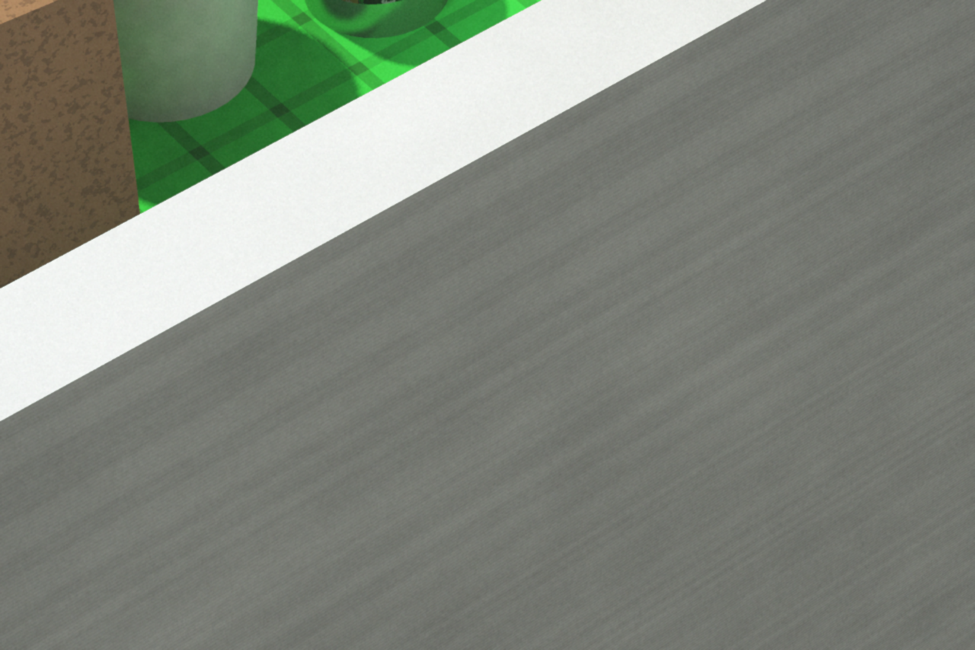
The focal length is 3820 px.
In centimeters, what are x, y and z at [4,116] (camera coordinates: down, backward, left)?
(-5.8, -105.0, 13.3)

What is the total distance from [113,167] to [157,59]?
0.473ft

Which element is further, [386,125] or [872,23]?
[872,23]

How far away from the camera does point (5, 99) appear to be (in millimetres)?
1047

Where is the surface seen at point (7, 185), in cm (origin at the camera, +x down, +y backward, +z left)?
(-3.9, -106.8, 13.4)

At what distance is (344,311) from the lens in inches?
20.40

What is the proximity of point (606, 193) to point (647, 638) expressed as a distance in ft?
0.347

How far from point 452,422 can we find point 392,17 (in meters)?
0.730

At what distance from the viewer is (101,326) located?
49.7cm

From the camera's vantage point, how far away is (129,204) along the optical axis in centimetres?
110.0

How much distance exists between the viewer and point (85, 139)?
1.073 meters

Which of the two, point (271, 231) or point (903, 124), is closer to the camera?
point (271, 231)

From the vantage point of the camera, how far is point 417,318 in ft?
1.737

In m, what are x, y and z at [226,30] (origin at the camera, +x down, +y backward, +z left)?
(-0.095, -1.228, 0.084)

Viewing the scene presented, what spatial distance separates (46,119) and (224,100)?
0.197m

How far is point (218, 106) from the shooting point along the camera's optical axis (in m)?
1.253

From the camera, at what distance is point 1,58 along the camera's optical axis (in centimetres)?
103.6

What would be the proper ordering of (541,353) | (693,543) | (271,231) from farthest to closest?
1. (693,543)
2. (541,353)
3. (271,231)

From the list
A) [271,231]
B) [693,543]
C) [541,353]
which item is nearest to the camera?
[271,231]

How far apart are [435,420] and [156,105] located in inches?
27.90

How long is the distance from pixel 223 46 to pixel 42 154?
0.175 m

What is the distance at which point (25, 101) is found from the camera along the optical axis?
1.051 metres

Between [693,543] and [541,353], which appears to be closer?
[541,353]
